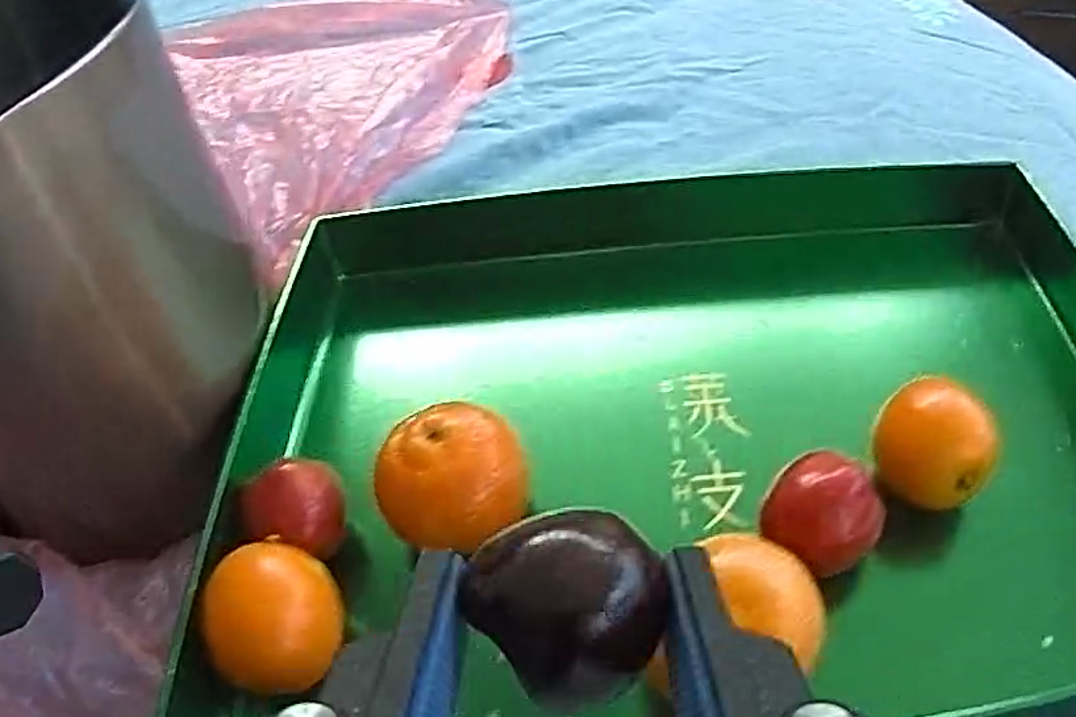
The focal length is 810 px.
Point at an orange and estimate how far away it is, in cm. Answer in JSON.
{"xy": [449, 472], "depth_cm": 21.5}
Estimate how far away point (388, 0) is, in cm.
56.5
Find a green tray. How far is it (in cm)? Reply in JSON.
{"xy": [704, 329], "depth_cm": 28.9}
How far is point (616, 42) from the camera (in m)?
0.482
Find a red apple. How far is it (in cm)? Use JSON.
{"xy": [821, 508], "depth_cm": 19.9}
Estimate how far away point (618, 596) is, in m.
0.103
